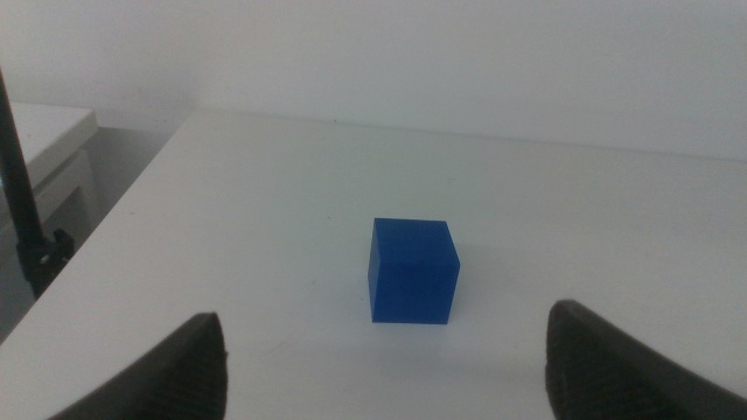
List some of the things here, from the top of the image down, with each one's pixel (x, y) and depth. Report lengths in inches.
- black metal pole: [41, 260], 18.0 in
- blue cube: [414, 265], 12.4 in

